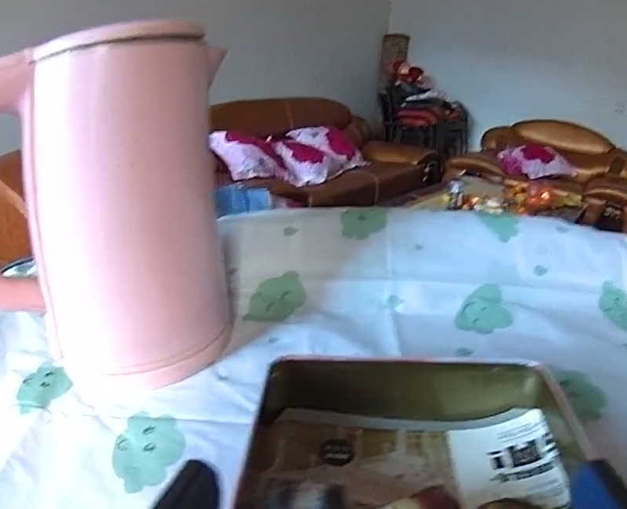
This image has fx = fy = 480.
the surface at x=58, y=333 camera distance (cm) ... 29.7
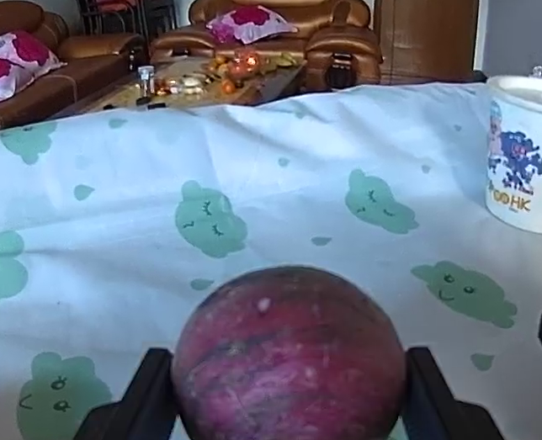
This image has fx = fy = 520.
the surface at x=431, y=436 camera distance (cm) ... 8.8
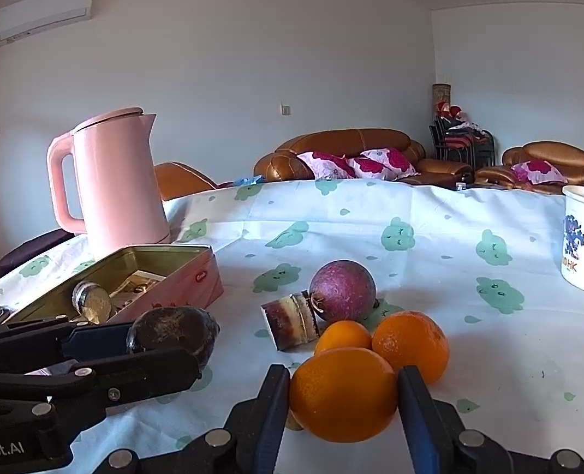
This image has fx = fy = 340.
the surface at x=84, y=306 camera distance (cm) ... 28.5
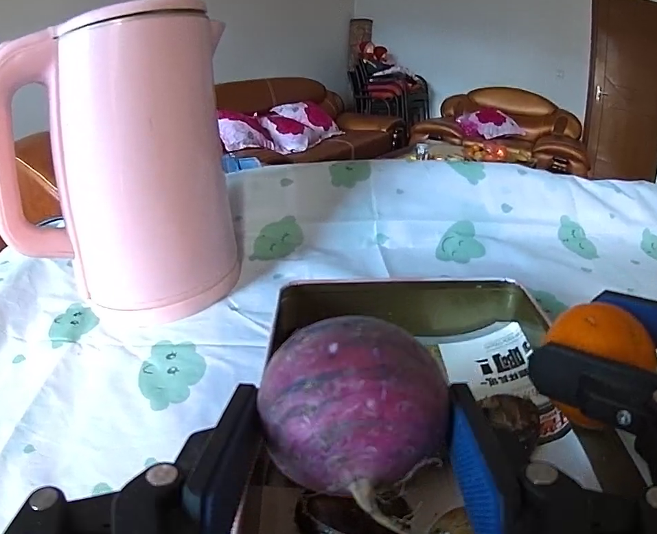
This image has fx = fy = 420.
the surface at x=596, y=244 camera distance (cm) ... 40.4
